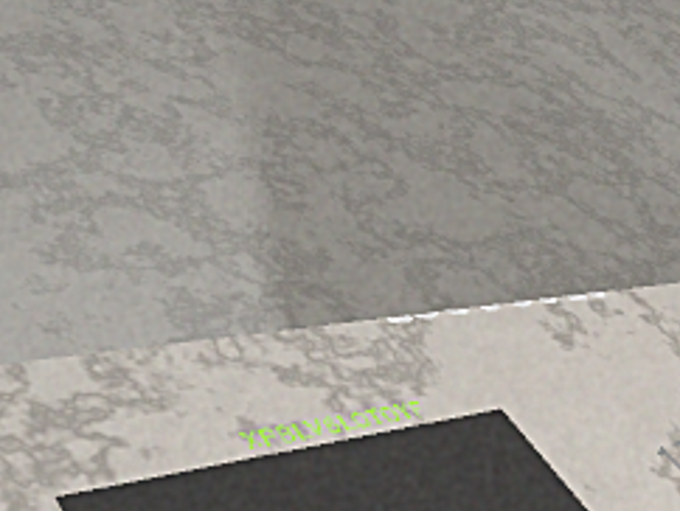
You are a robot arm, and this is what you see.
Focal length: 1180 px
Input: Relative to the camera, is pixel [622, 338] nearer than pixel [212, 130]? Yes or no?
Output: Yes
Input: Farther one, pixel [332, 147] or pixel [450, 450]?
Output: Pixel [332, 147]
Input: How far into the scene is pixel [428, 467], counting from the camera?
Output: 13.1 inches
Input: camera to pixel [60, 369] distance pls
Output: 12.5 inches
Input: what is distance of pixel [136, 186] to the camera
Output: 74.1 inches
